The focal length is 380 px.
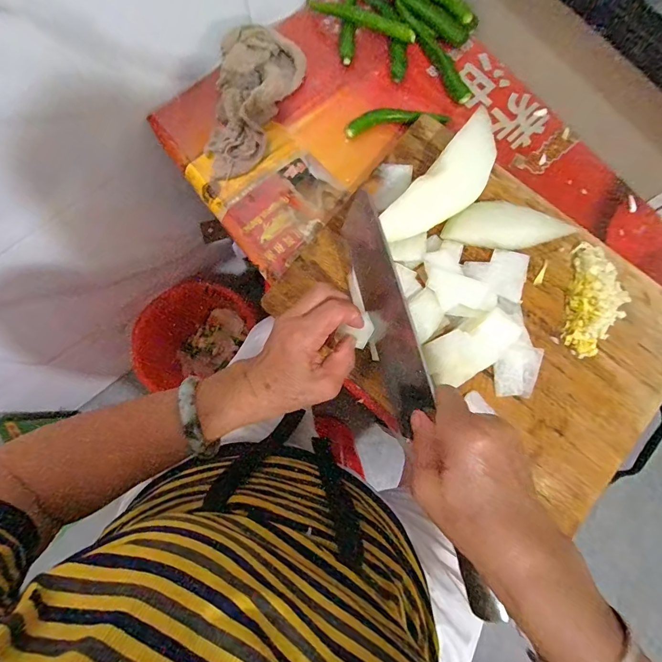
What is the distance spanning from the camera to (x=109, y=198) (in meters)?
0.543

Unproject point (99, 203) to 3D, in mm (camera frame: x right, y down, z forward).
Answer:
(-329, -181, 539)

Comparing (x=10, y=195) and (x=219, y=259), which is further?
(x=219, y=259)

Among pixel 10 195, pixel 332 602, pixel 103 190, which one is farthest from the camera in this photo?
pixel 103 190

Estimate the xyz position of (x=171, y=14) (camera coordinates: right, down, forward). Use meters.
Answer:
(-0.172, -0.342, 0.411)

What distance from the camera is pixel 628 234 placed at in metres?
0.444

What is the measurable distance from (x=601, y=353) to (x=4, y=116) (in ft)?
2.184

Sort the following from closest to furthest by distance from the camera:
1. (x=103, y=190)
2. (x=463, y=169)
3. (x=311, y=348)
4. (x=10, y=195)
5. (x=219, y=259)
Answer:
(x=311, y=348)
(x=463, y=169)
(x=10, y=195)
(x=103, y=190)
(x=219, y=259)

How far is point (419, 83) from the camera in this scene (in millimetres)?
466

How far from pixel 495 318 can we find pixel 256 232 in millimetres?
279

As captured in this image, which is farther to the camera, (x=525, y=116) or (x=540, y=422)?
(x=525, y=116)

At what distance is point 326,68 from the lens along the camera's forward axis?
0.475m

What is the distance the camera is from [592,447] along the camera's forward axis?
1.281 feet

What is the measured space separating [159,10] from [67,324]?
0.569m

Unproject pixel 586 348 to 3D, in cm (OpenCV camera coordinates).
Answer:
(27.1, 1.9, 40.4)

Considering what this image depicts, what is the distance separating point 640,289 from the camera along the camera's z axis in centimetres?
41.8

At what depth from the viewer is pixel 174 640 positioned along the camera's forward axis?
0.617ft

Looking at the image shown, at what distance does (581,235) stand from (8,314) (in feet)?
2.661

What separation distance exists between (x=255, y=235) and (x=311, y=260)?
3.18 inches

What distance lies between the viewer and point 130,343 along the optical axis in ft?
2.954

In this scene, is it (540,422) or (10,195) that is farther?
(10,195)

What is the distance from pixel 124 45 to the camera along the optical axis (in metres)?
0.410

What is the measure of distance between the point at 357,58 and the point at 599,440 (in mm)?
520
